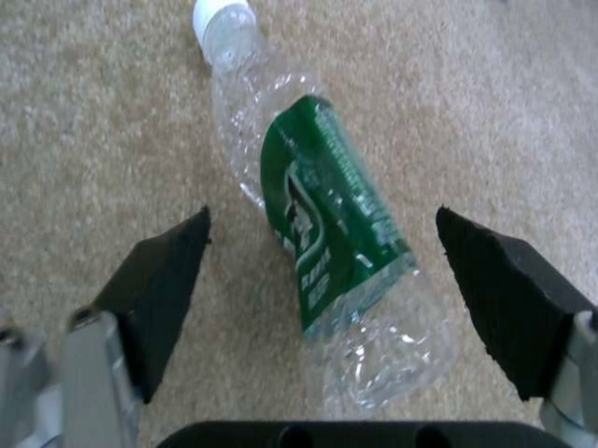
Q1. Need the camera-distance difference: the spot at pixel x=519, y=143 minus the spot at pixel x=341, y=230. (in centimetres) Digits only.
A1. 19.6

Q2. What's the z-distance of the spot at pixel x=239, y=325 from the camera (centimetres)? Digits only.
A2. 13.9

Q3. Which of the two, the spot at pixel x=142, y=187 or the spot at pixel x=397, y=102, is further from the camera?
A3. spot at pixel x=397, y=102

Q4. What distance is there between the spot at pixel x=341, y=230 and the spot at pixel x=142, y=187 (centimetres)? Digits only.
A4. 9.5

Q5. what is distance between the spot at pixel x=397, y=102 and the spot at pixel x=239, y=325
(in centimetres) Digits only.
A5. 18.0

